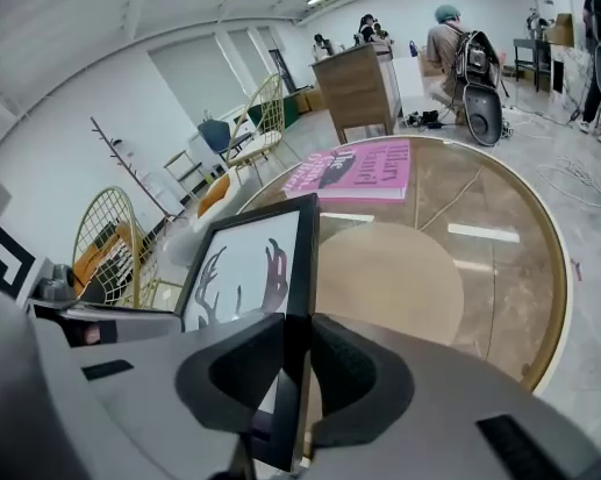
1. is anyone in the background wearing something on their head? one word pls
Yes
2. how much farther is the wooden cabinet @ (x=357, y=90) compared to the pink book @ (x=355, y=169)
25.6 inches
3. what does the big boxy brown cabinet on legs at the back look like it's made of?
Wood, or a wood veneer
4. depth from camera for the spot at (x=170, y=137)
81.8 inches
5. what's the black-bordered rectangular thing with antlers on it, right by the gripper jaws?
It's a black picture frame with an antler print in it.
